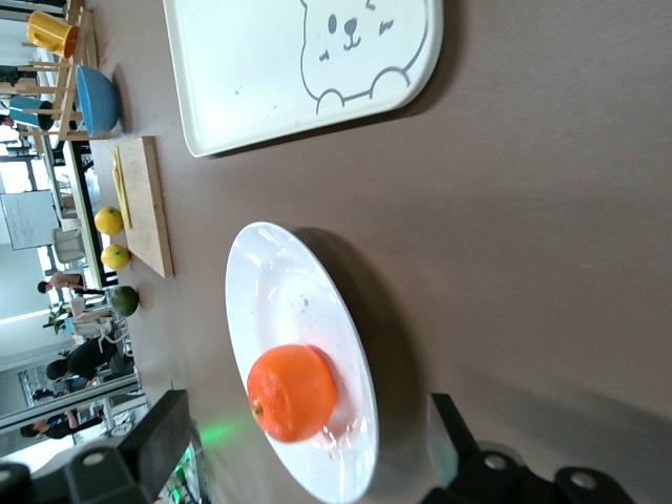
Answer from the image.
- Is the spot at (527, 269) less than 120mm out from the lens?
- No.
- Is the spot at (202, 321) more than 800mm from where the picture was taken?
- No.
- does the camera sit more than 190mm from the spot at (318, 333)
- Yes.
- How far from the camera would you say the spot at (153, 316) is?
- 943mm.
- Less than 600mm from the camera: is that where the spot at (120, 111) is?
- No.
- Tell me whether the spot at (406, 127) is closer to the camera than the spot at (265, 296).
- Yes.
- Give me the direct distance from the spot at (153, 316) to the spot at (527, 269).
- 932mm.
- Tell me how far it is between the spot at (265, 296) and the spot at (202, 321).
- 287mm.
